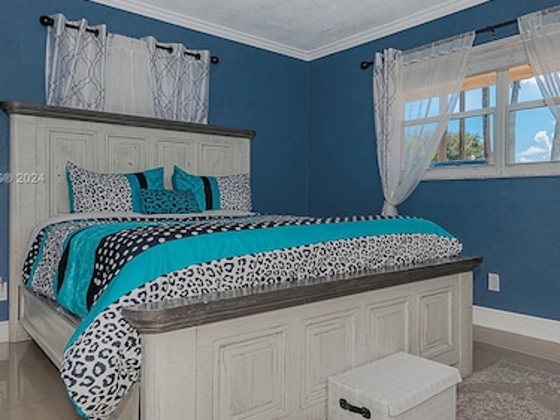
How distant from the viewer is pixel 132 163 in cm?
383

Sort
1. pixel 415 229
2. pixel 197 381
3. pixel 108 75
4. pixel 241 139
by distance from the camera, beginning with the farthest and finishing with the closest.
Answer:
1. pixel 241 139
2. pixel 108 75
3. pixel 415 229
4. pixel 197 381

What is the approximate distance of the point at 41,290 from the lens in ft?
9.37

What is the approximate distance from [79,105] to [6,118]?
1.53 feet

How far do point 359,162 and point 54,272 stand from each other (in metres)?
2.87

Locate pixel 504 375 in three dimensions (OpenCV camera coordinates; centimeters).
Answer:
(123, 90, 253)

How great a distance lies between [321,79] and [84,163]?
2.56 metres

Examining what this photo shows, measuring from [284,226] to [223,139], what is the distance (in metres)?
2.51

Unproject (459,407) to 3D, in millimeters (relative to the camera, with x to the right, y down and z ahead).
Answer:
(833, 908, 2169)

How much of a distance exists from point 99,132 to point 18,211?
30.0 inches

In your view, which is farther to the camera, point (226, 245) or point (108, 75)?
point (108, 75)

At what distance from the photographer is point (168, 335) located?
152cm

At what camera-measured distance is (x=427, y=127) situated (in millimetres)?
3828

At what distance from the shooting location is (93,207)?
3.31 meters

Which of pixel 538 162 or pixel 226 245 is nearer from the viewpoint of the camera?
pixel 226 245

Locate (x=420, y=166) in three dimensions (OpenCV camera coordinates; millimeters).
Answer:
(1200, -370, 3902)

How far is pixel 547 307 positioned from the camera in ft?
10.3

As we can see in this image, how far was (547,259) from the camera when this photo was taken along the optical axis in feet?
10.2

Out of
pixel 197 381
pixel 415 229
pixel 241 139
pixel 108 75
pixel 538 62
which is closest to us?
pixel 197 381

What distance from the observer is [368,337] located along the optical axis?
6.85 ft

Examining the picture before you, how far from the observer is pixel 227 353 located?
5.50 feet

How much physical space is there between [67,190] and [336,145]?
99.2 inches
